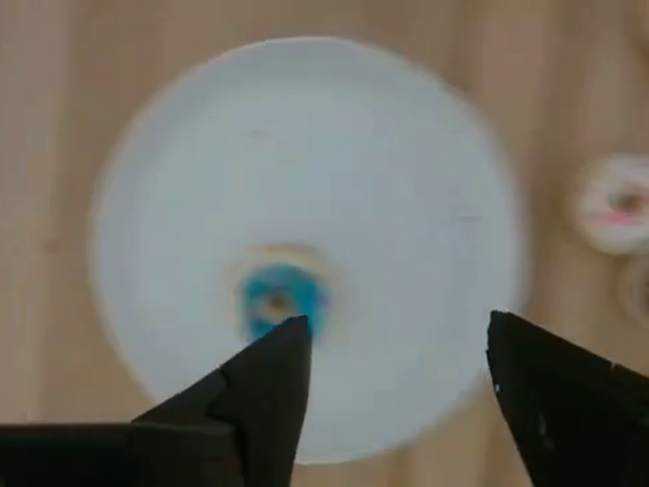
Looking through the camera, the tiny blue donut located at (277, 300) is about 8.1 inches away.
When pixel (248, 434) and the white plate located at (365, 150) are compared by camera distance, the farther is the white plate located at (365, 150).
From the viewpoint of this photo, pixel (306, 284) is 8.2 inches away.
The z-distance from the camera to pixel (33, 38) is 8.3 inches.
